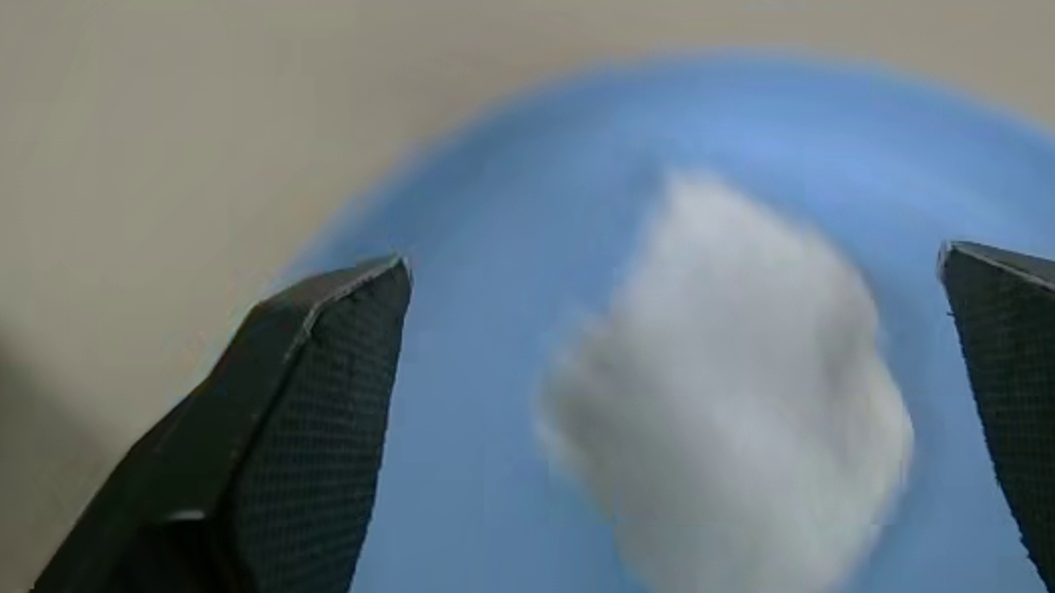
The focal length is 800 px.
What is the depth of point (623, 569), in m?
0.123
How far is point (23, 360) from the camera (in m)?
0.149
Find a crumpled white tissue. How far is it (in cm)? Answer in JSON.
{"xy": [728, 435], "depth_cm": 12.4}
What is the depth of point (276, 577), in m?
0.063
